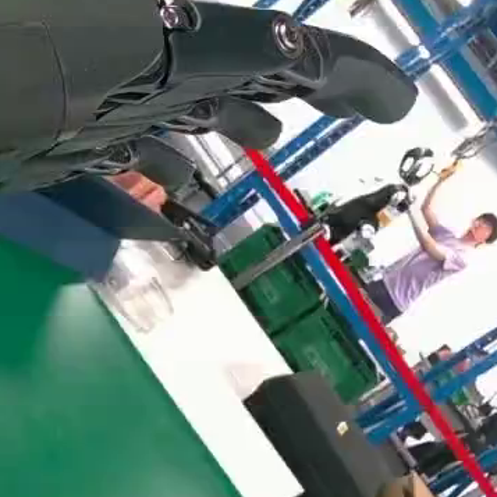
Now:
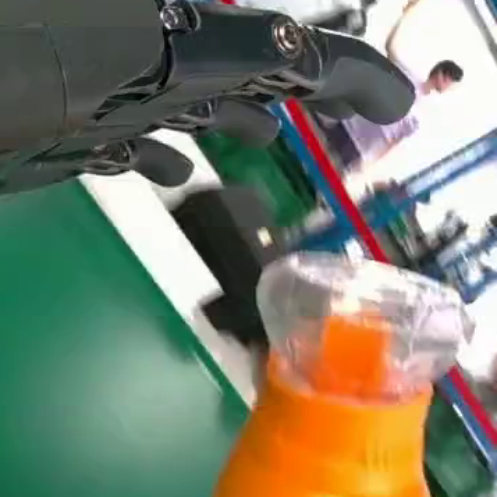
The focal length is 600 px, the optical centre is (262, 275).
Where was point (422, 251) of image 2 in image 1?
[486, 420]
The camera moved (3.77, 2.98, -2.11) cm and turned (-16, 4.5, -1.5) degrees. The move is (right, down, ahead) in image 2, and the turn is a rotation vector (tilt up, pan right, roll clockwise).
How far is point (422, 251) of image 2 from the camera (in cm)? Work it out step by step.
Same point in image 1: (486, 420)
Lens distortion: small
Corrected for the turn = (486, 420) rotated by (16, -4.5, 1.5) degrees = (427, 253)
Disparity in x = 427 - 422 = 5 px, too small to triangulate
Depth by eye ≈ 339.9 cm
